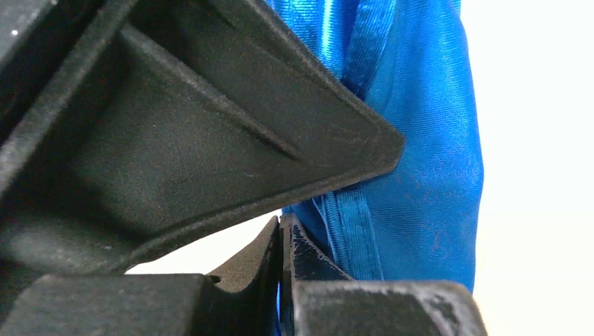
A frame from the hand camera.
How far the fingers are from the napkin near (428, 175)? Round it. About 7 centimetres from the napkin near (428, 175).
